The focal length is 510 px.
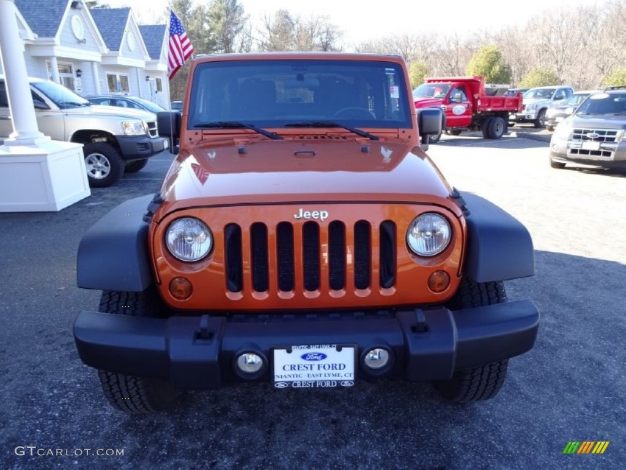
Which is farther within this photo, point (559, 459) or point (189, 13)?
point (189, 13)

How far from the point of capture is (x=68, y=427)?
2.55 m

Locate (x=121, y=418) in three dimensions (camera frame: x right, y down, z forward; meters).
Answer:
(-0.99, 0.95, 2.63)

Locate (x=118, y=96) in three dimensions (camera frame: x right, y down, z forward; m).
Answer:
(-5.99, -4.24, 15.58)

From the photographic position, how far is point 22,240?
564cm

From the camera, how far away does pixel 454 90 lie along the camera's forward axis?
16.2m

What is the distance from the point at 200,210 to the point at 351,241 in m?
0.64

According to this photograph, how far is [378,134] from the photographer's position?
3285 mm

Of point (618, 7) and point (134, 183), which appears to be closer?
point (134, 183)

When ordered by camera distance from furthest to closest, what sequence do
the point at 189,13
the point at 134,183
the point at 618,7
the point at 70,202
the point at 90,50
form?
1. the point at 189,13
2. the point at 618,7
3. the point at 90,50
4. the point at 134,183
5. the point at 70,202

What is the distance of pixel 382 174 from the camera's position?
239 cm

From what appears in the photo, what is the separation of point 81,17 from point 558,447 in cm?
2699

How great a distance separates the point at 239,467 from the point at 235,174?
1.34m

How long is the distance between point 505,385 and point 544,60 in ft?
142

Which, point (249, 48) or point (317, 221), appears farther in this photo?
point (249, 48)

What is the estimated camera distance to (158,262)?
215cm

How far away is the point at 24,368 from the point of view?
10.1 ft

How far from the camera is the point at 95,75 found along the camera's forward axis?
24.7m

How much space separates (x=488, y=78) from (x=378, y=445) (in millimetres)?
28777

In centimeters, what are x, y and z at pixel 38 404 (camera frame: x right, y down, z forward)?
(-148, 91, 273)

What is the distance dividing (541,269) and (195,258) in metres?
3.74

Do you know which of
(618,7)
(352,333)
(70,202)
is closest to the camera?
(352,333)

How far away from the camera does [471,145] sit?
15.5 m
